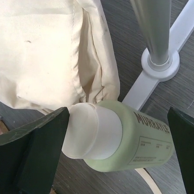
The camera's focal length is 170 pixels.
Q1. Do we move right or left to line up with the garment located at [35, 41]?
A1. Left.

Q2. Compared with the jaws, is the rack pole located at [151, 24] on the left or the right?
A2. Right.

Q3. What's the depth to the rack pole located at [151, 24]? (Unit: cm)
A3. 11.1 centimeters.

